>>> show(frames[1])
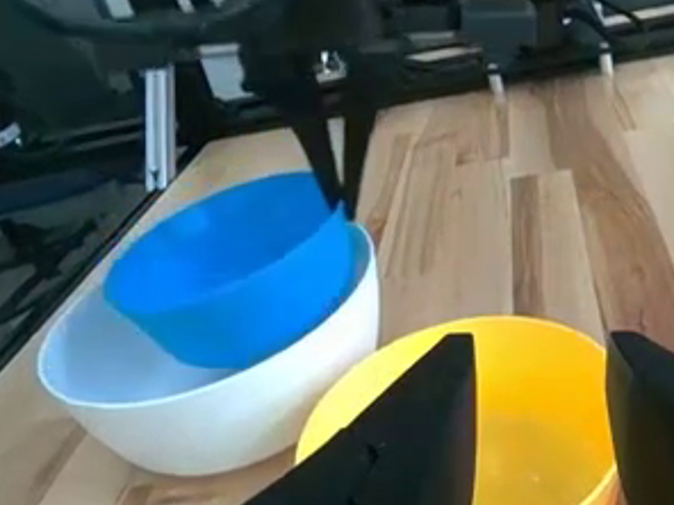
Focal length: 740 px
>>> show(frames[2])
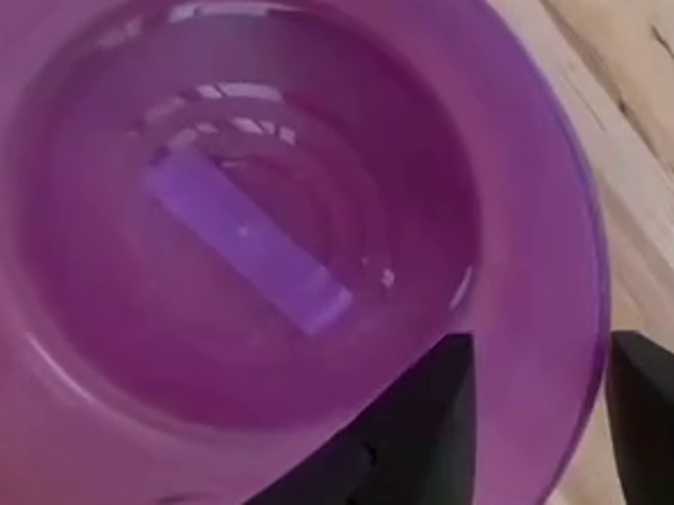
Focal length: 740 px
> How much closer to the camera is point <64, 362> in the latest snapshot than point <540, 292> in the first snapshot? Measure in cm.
22.2
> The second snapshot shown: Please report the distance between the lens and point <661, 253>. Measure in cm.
14.6
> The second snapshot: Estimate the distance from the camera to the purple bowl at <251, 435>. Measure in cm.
16.6
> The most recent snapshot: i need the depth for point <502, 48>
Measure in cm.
13.5
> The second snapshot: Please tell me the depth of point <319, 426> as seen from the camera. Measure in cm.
16.2
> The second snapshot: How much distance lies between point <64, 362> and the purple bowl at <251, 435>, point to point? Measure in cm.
4.1
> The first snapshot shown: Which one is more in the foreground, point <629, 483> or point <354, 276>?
point <629, 483>
